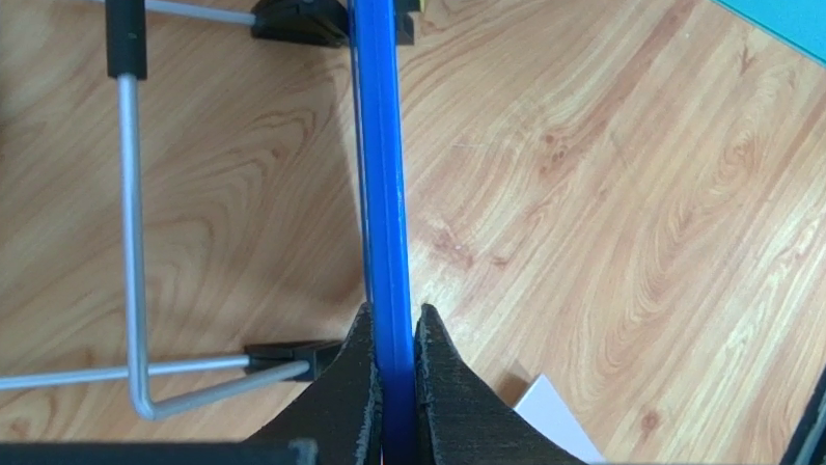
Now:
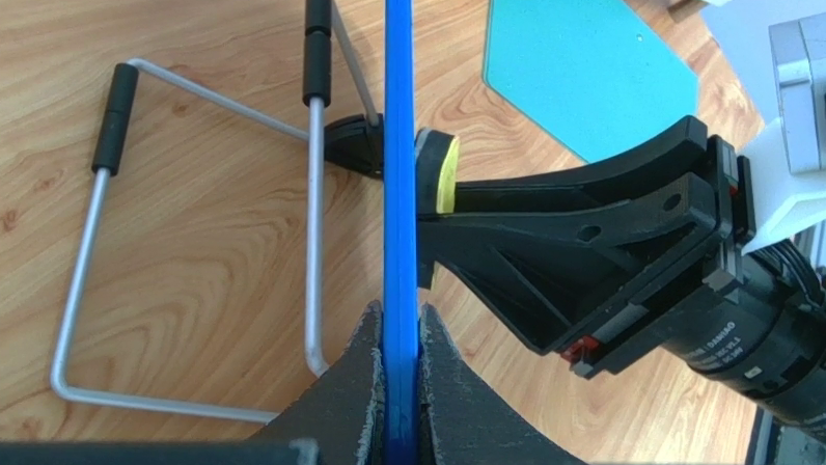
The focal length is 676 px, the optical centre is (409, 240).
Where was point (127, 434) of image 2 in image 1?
[115, 417]
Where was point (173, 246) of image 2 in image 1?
[141, 214]
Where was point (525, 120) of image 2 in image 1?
out of view
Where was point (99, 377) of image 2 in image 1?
[79, 368]
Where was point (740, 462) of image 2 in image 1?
out of view
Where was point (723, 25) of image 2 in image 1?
out of view
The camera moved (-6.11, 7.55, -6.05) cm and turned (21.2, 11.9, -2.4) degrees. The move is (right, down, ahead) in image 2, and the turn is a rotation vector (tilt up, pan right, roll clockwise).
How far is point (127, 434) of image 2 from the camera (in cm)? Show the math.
In image 1: (115, 417)
Lens distortion: small
Without the rotation = (115, 417) rotated by (-21.2, -11.9, 2.4) degrees = (-178, 761)
Disparity in y = 761 - 434 = 327 px
Pixels from centre = 761 - 240 = 521 px
Depth = (focal length * move down - pixels from centre * move ahead) / disparity = (676 * 7.55 - 521 * (-6.05)) / 327 = (5103.8 - (-3152.05)) / 327 = 8255.85 / 327 = 25.2 cm
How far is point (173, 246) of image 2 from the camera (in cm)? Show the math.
In image 1: (141, 214)
Lens distortion: small
Without the rotation = (141, 214) rotated by (-21.2, -11.9, 2.4) degrees = (-66, 469)
Disparity in x = -66 - 173 = -239 px
Pixels from centre = -66 - 409 = -475 px
Depth = (focal length * move right - pixels from centre * move ahead) / disparity = (676 * (-6.11) - (-475) * (-6.05)) / (-239) = (-4130.36 - 2873.75) / (-239) = -7004.11 / (-239) = 29.3 cm
